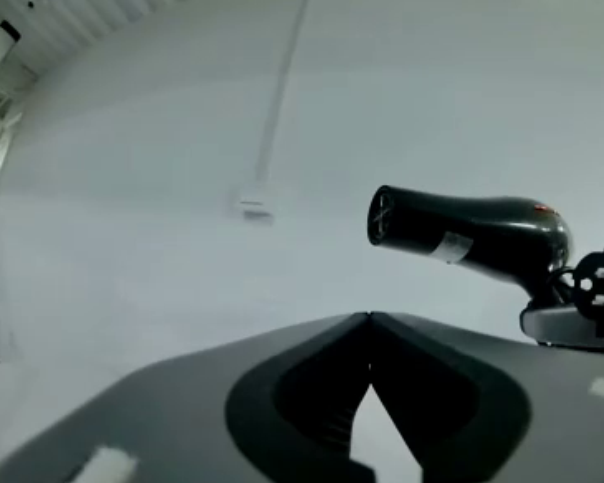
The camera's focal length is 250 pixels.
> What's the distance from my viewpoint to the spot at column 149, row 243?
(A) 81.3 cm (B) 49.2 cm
A
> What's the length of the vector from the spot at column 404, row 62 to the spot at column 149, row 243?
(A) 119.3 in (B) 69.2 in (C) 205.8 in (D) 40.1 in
D
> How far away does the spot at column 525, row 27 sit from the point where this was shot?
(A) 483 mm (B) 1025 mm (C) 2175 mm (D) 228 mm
A
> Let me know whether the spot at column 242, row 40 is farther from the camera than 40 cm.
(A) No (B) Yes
B
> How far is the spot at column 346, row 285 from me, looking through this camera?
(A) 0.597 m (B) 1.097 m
A
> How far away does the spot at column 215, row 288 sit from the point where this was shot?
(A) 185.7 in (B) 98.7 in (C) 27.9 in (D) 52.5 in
C
